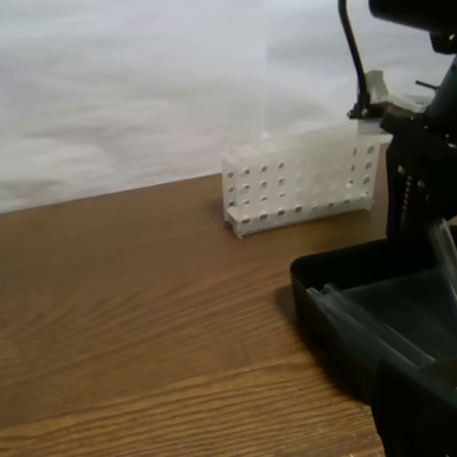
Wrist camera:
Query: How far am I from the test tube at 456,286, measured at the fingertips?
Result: 320 millimeters
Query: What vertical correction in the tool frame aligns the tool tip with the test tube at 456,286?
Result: down 109 millimeters
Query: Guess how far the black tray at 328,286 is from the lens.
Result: 372 millimeters
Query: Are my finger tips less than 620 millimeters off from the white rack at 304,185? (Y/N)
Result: Y
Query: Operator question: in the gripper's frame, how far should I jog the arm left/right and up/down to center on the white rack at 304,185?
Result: right 134 millimeters, down 95 millimeters
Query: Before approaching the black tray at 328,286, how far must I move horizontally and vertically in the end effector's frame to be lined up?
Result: right 129 millimeters, down 138 millimeters
